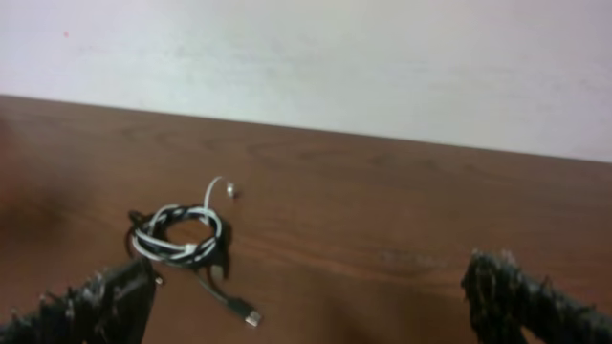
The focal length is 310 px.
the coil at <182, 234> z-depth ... 16.5 inches
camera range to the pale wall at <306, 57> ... 23.0 inches
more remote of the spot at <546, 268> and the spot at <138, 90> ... The spot at <138, 90>
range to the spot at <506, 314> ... 3.1 inches
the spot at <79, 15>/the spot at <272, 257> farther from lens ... The spot at <79, 15>
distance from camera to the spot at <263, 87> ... 25.0 inches
